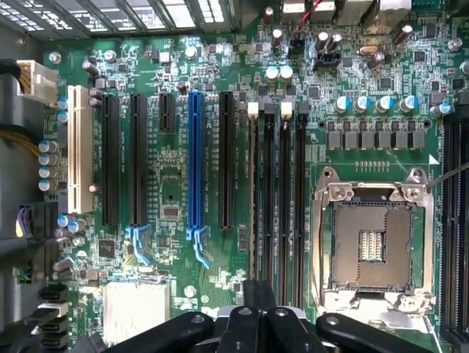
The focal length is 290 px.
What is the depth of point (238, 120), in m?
0.197
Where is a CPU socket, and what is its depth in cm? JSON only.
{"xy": [374, 246], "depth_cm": 18.8}
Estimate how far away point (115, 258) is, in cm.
20.7
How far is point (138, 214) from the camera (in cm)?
19.7
